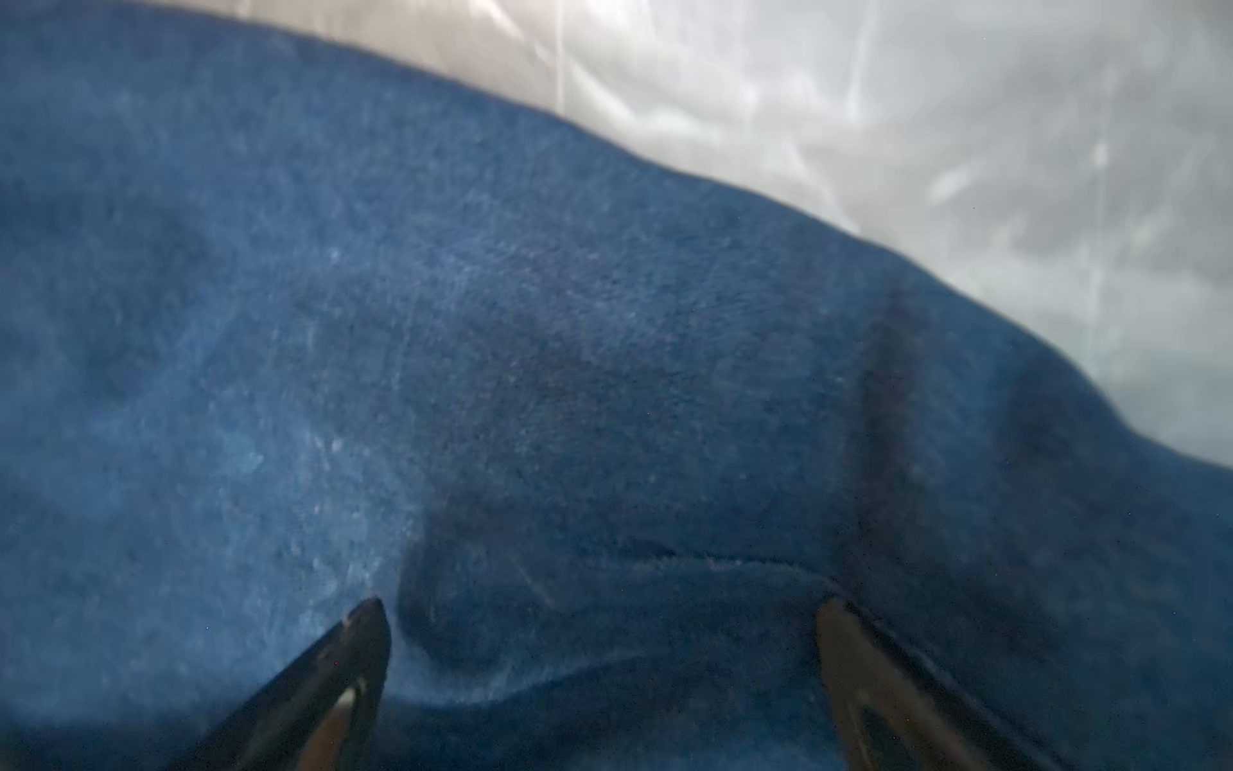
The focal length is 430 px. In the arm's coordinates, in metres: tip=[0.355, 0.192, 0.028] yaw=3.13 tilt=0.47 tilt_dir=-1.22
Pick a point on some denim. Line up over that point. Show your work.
Denim: pixel (456, 365)
Spot straight below the gripper: (603, 597)
Offset right in the image: about -0.037 m
Offset up in the image: about 0.052 m
Image right, in the arm's axes = (cos(yaw), sin(yaw)) = (cos(3.13), sin(3.13)) = (-1.000, 0.012)
Image up, in the arm's axes = (-sin(yaw), cos(yaw)) = (-0.012, -1.000)
Move = offset right * image right + offset up * image up = -0.037 * (-1.000, 0.012) + 0.052 * (-0.012, -1.000) = (0.036, -0.052) m
New position = tip + move = (0.355, 0.192) + (0.036, -0.052) = (0.391, 0.140) m
Distance to move = sqrt(0.036^2 + (-0.052)^2) = 0.063 m
Lined up before the move (within 0.02 m)? 0.063 >= 0.02, so no
